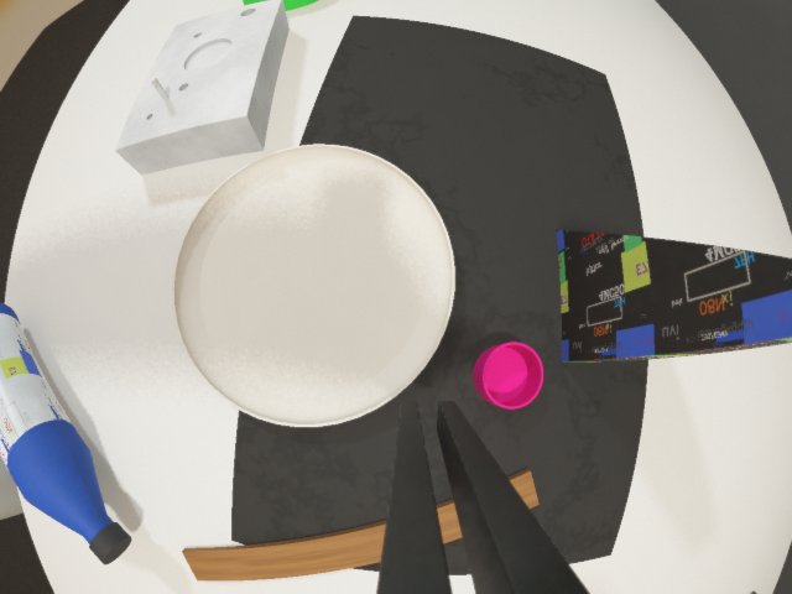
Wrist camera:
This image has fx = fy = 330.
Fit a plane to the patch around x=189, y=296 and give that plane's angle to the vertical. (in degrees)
62

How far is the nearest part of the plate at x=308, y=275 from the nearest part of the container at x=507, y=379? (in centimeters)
2.5

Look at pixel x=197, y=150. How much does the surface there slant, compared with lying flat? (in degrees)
90

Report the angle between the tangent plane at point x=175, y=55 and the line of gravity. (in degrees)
90

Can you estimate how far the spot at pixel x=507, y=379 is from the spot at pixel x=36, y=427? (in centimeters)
29.5

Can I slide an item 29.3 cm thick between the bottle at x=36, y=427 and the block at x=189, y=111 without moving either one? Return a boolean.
False

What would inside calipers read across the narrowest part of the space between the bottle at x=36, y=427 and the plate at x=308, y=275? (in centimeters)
11.3

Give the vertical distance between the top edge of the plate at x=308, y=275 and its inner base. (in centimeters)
1.0

